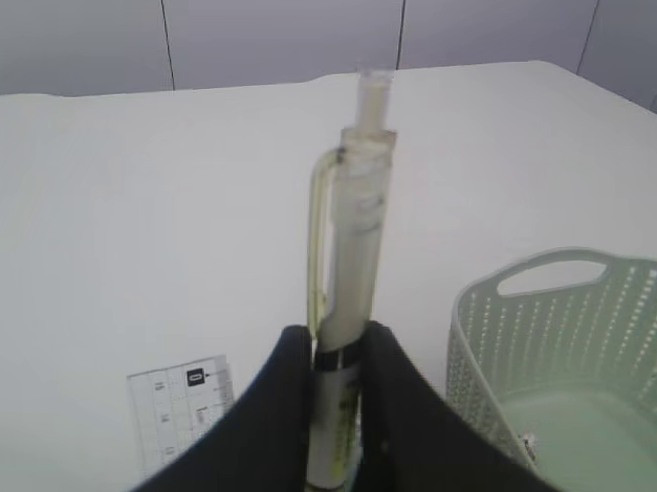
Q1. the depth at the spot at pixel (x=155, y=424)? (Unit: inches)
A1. 6.1 inches.

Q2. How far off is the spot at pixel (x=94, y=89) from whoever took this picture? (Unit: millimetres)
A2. 800 millimetres.

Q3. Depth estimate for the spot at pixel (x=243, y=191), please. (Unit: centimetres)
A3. 50.2 centimetres.

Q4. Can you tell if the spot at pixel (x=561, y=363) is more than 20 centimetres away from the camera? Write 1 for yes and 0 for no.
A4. 1

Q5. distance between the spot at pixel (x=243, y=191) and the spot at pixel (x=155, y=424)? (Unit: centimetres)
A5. 36.5 centimetres.

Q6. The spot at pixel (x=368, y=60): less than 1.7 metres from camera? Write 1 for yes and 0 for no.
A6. 1

